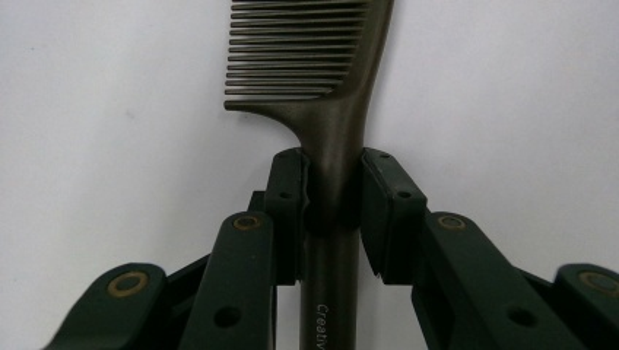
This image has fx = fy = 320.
Prompt: What's the depth to the dark comb near (321,80)? Round it.
Response: 3 inches.

Prompt: depth of the spot at (492,63)
Round it.
Response: 4 inches.

Prompt: Depth of the spot at (532,226) from the viewer? Round it.
Response: 4 inches.

